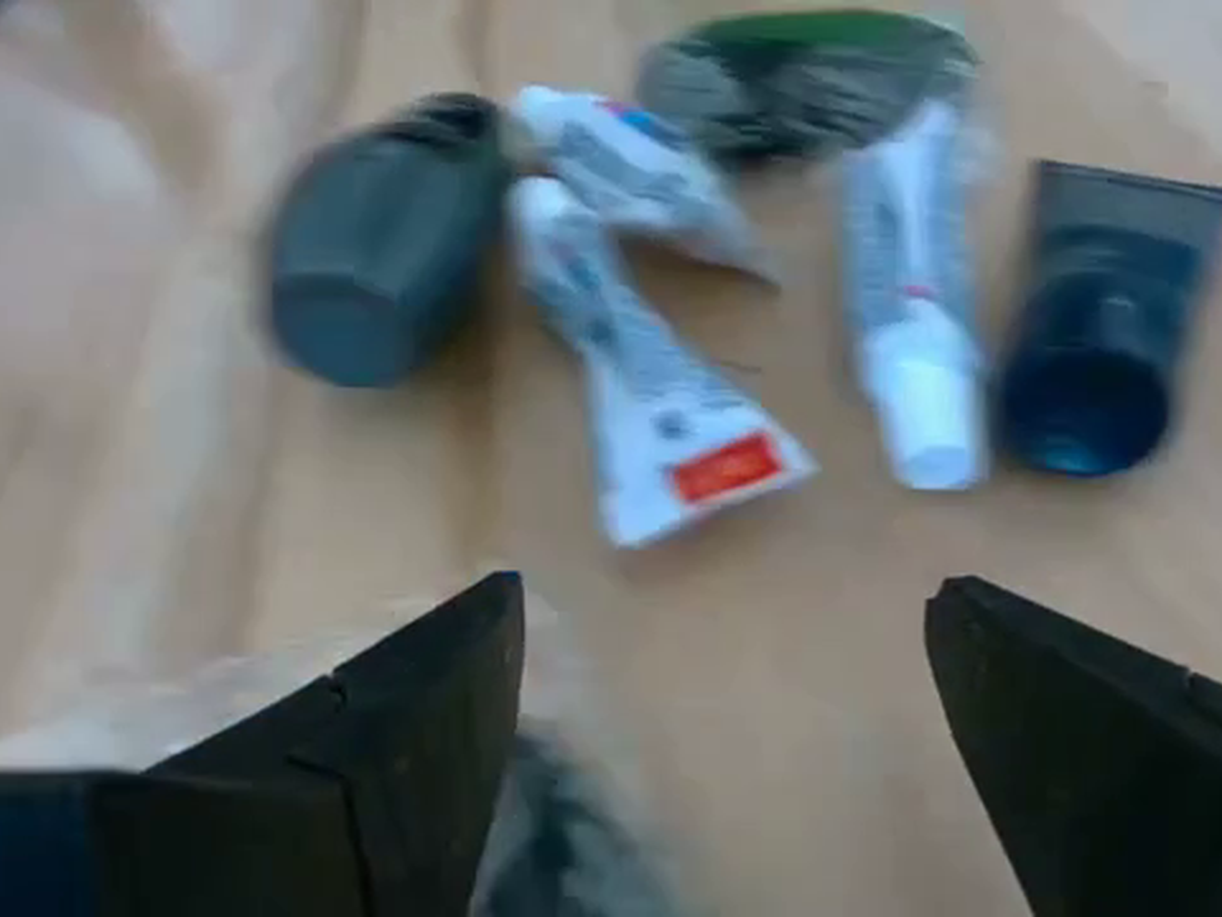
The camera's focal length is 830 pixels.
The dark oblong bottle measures 4.3 cm across.
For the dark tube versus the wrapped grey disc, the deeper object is the wrapped grey disc.
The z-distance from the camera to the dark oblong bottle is 16.3 cm.
